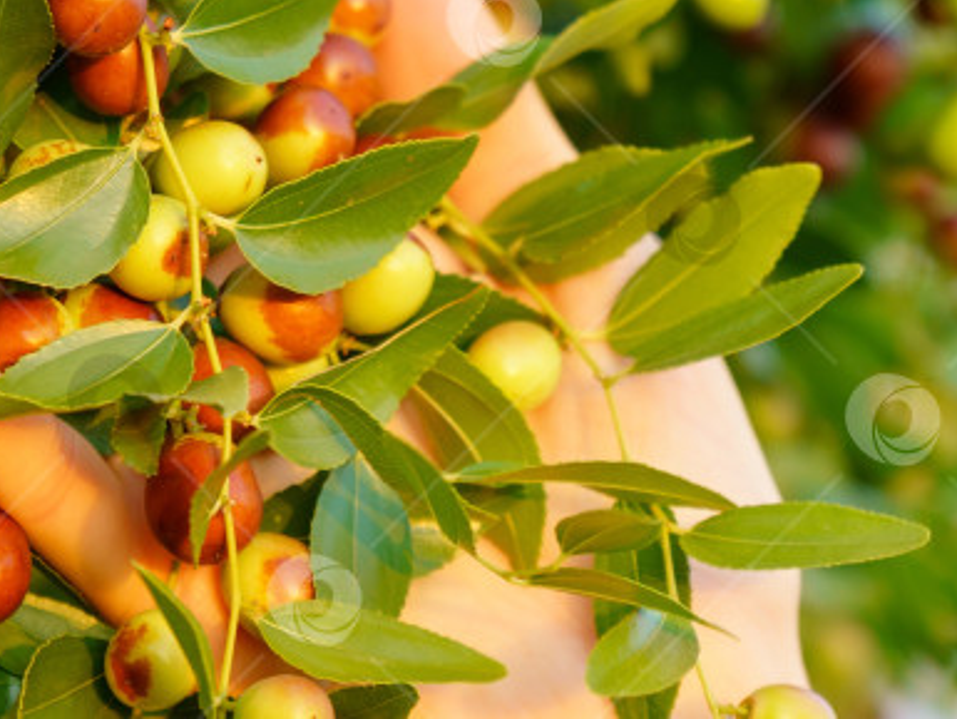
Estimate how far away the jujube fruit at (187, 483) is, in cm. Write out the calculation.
Edges: (201, 434), (201, 564)
Physical span: about 2.3 cm
Apparent span = 564 - 434 = 130 px
Focal length: about 4630 px
Distance = focal length * physical span / apparent span = 4630 * 2.3 / 130 = 81.9 cm
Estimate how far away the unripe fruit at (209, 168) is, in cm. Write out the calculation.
Edges: (152, 168), (267, 168)
Physical span: about 2.1 cm
Apparent span = 267 - 152 = 115 px
Distance = focal length * physical span / apparent span = 4630 * 2.1 / 115 = 84.5 cm
